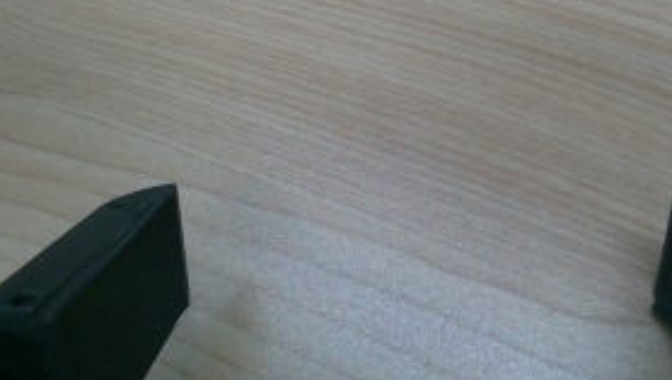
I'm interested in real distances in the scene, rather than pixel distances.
The distance from pixel (574, 306) to pixel (170, 267) is 7.4 centimetres.
From where the picture was taken, pixel (54, 146) is about 13.9 centimetres away.
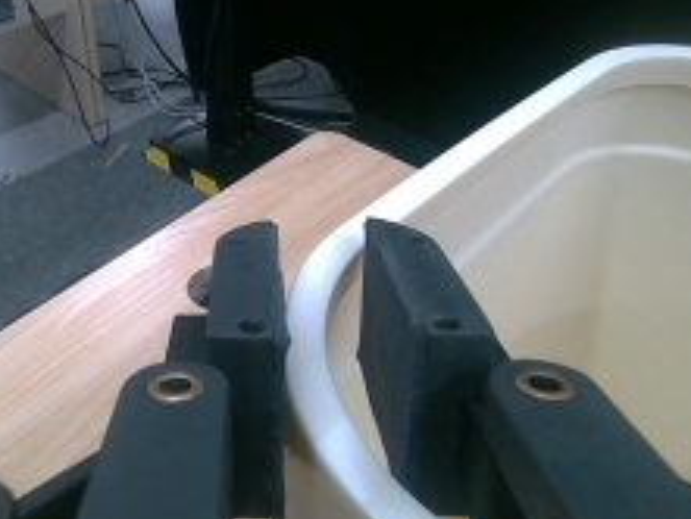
The distance from pixel (501, 479) to pixel (79, 398) is 41.5 centimetres.
From where the picture was taken, pixel (79, 398) is about 43.2 centimetres away.
